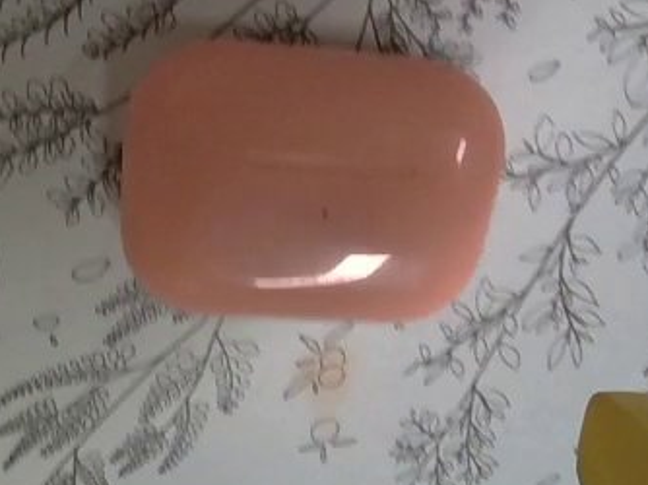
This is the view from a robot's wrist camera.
Prompt: Distance of the salmon-pink charging case at 305,181 from the lens?
[A] 11.1 centimetres [B] 21.4 centimetres [C] 3.0 centimetres [D] 5.8 centimetres
Response: [A]

Prompt: Before I do anything, I need to know how wide the salmon-pink charging case at 305,181 is.
[A] 5.8 centimetres [B] 3.4 centimetres [C] 2.0 centimetres
Response: [A]

